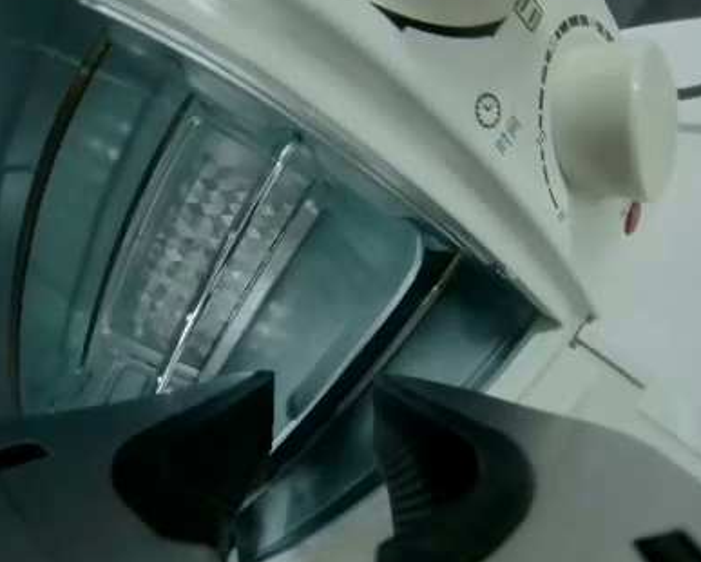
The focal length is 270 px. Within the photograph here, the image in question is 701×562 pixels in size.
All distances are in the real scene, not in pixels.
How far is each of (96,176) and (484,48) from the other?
0.280 metres

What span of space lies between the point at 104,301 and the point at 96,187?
126 millimetres

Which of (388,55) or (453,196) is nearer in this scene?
(388,55)

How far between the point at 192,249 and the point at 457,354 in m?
0.268

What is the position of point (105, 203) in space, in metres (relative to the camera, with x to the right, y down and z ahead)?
(-0.215, -0.061, 0.179)

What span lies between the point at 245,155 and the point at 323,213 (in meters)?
0.100

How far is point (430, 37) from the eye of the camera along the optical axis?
0.032 metres

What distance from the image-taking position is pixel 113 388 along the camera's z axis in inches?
9.35

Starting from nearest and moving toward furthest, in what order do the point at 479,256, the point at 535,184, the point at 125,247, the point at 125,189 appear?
the point at 535,184 < the point at 479,256 < the point at 125,189 < the point at 125,247

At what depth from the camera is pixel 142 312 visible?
10.90 inches

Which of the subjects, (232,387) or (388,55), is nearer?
(388,55)

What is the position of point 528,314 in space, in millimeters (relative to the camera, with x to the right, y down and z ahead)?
(74, 16, 107)

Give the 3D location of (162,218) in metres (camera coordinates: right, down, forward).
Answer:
(-0.196, -0.061, 0.241)

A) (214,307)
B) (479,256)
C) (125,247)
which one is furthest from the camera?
(214,307)

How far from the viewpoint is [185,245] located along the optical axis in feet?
0.858

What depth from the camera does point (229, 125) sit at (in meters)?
0.217

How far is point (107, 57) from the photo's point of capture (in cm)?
5.8

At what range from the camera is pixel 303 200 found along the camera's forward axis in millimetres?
275

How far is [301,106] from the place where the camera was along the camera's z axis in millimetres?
42

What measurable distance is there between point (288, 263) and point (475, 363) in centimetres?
22.3

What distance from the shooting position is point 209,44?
1.26 inches

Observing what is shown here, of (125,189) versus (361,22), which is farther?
(125,189)
